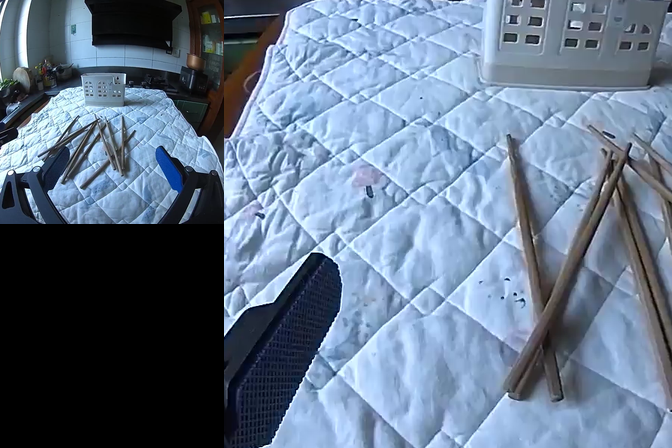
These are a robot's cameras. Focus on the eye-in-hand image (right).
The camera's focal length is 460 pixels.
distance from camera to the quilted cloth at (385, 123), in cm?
40.6cm
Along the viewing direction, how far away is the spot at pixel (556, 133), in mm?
399mm
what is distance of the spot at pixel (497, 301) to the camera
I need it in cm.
27.2cm
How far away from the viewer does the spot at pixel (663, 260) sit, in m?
0.291m
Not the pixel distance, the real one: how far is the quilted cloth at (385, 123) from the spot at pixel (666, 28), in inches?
19.3in
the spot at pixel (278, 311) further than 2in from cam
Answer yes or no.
Yes
